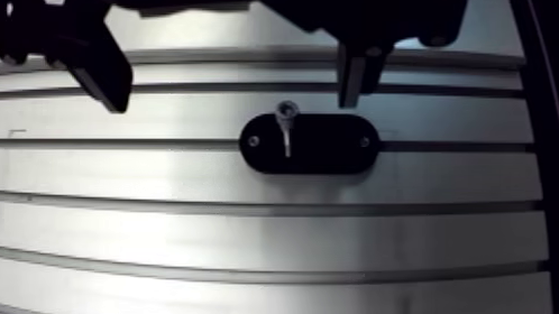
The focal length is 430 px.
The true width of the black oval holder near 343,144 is 1.8 inches.
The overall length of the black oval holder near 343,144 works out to 4.2 inches.
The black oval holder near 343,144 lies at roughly 12.4 inches from the camera.
